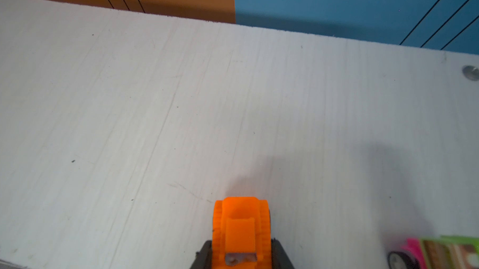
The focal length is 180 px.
Question: Estimate the distance from the camera to the orange car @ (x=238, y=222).
Options: 2 inches | 10 inches | 6 inches | 3 inches
Answer: 3 inches

